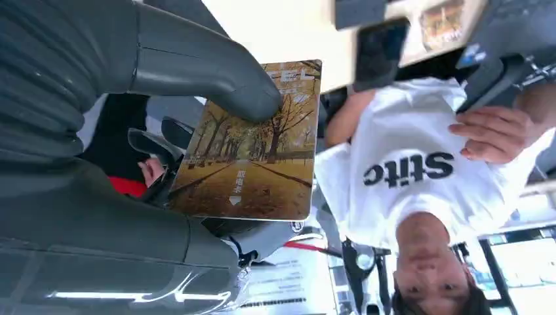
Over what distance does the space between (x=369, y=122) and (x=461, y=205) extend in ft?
1.039

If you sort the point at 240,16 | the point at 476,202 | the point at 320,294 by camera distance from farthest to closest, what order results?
the point at 320,294
the point at 476,202
the point at 240,16

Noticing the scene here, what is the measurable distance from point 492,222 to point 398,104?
0.375 m

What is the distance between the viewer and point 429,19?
0.426 meters

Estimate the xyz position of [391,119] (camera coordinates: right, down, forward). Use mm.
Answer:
(317, -112, 794)

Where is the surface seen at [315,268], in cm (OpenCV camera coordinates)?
(91.4, 269.6, 705.0)

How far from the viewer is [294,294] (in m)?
6.912

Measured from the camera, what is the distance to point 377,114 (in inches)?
32.24

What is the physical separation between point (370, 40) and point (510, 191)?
0.504 m

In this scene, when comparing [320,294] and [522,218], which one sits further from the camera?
[320,294]

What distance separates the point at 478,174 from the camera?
2.171ft

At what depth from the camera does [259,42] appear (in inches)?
16.93

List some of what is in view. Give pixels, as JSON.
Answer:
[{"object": "tree-printed card", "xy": [252, 147]}]

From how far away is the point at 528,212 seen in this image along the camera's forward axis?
2354mm

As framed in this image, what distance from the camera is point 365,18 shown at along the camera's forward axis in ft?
1.295

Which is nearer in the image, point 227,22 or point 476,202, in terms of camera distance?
point 227,22

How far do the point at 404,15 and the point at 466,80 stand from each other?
0.569 meters

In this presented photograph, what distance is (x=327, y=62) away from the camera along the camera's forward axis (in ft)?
1.611
